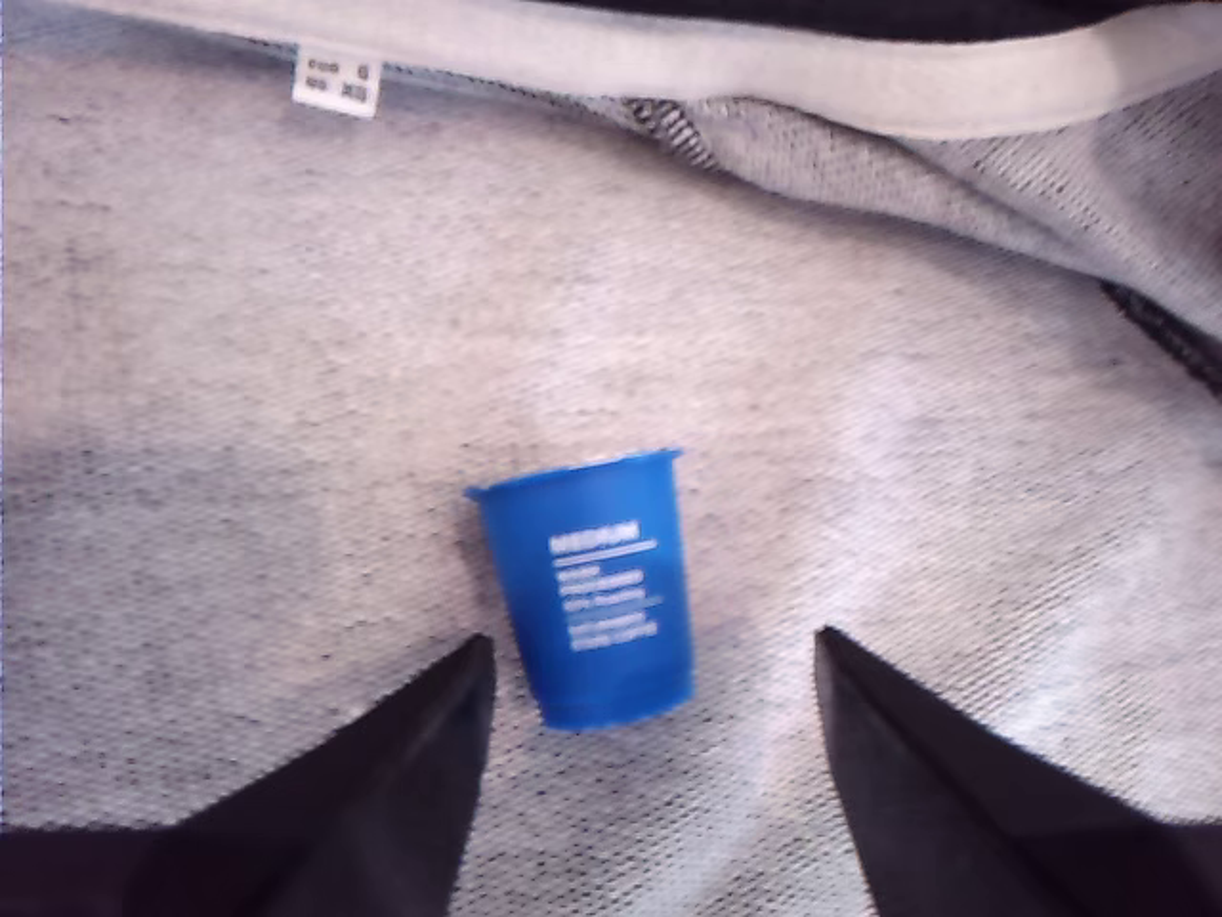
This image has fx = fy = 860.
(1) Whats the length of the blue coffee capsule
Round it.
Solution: About 0.04 m
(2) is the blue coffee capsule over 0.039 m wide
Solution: No
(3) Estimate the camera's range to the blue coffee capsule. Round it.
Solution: About 0.12 m
